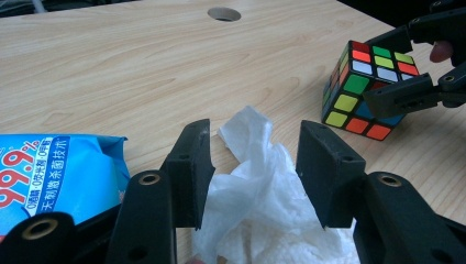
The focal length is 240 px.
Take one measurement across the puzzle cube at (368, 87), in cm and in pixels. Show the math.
True size: about 7.4 cm
Opposite edges: (354, 132), (382, 48)
Size in the image = sqrt((382 - 354)^2 + (132 - 48)^2) = 89 px
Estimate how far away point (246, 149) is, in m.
0.171
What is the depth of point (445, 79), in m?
0.145
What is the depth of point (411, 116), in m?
0.241
